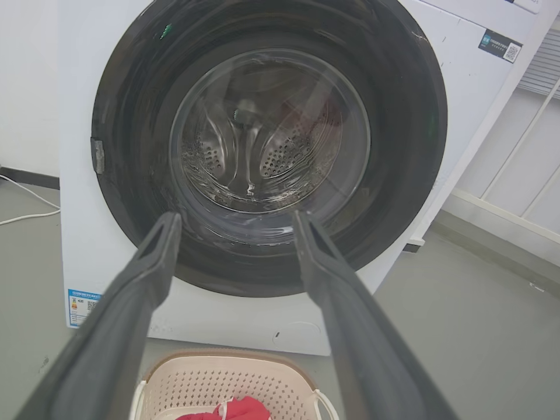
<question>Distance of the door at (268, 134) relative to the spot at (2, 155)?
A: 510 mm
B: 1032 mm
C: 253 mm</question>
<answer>B: 1032 mm</answer>
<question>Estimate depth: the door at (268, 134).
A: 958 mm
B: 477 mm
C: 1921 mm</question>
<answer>B: 477 mm</answer>
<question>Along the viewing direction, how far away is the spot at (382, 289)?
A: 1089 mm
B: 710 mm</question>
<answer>A: 1089 mm</answer>
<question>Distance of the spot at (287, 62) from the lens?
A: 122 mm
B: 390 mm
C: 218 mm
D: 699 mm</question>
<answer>B: 390 mm</answer>
